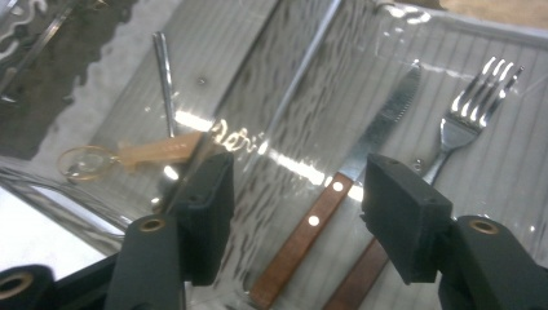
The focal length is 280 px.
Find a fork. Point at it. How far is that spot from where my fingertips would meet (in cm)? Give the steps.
Where the fingertips would meet: pixel (295, 171), depth ≈ 11.2 cm
Fork: pixel (464, 120), depth ≈ 19.6 cm
Ahead = object depth - fingertip depth = 19.6 - 11.2 = 8.4 cm
Right of the fingertips ≈ 12.5 cm
Down from the fingertips ≈ -3.1 cm
Distance = √(ahead² + right² + down²) = √(8.4² + 12.5² + (-3.1)²) = 15.4 cm
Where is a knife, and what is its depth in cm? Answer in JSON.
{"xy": [266, 287], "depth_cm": 18.0}
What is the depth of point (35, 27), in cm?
22.6
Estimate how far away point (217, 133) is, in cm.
15.1
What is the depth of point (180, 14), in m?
0.280
